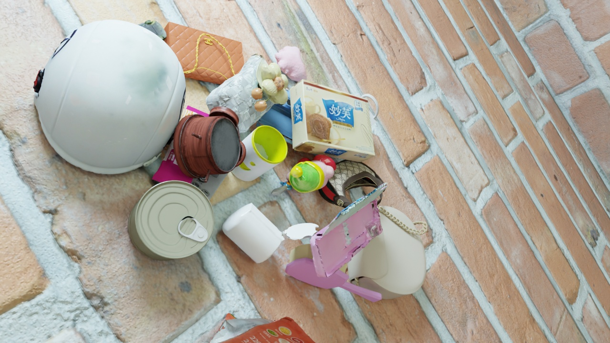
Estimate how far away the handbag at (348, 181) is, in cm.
103.3
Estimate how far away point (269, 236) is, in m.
0.792
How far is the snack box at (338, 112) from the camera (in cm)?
101.8
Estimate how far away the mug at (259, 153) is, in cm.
89.4
